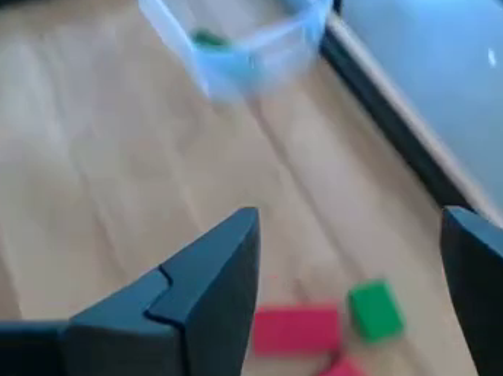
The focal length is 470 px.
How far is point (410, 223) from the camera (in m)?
0.396
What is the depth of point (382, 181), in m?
0.416
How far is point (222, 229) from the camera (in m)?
0.092
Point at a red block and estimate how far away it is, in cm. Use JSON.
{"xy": [296, 331], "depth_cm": 33.1}
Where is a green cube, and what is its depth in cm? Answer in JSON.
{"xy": [371, 302], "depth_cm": 33.6}
